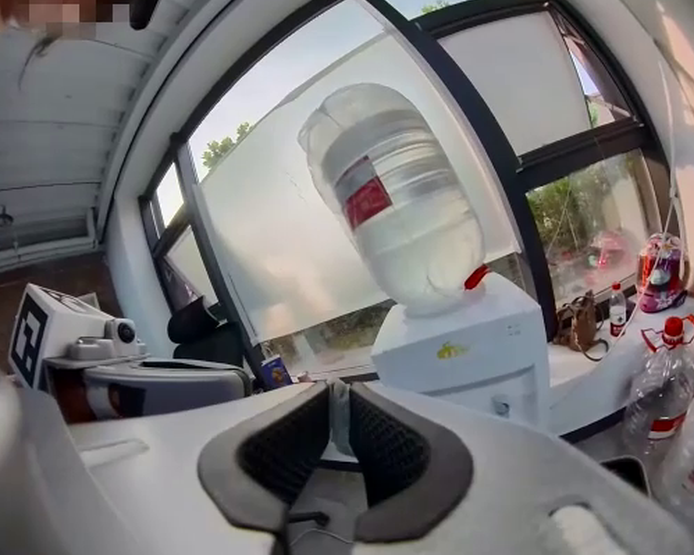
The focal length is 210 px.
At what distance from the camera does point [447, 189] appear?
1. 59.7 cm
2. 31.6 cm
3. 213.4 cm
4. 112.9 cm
2
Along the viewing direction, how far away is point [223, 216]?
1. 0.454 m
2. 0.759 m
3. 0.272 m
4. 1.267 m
4
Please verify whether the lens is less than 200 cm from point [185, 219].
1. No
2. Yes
2
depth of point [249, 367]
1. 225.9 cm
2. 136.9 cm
2
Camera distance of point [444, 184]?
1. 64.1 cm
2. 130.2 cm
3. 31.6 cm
3
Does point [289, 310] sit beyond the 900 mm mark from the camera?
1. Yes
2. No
1
